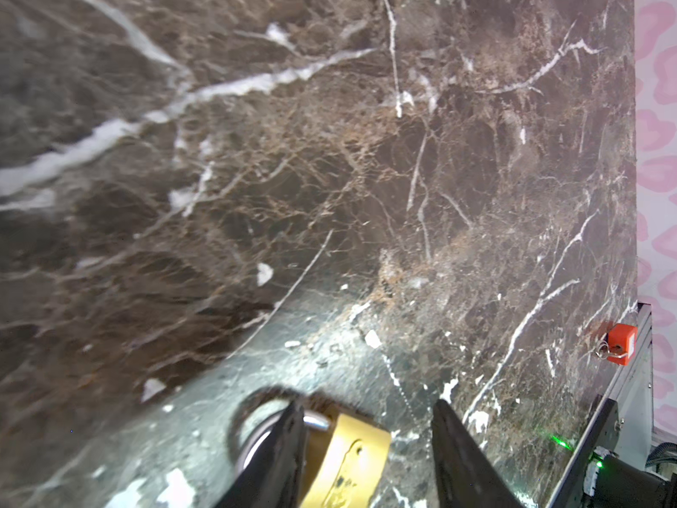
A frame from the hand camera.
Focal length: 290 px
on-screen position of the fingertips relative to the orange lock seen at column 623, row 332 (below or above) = below
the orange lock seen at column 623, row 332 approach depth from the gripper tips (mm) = 227
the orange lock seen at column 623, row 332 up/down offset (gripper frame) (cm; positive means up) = -17.1
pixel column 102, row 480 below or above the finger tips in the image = below
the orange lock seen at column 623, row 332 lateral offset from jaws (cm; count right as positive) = 34.3
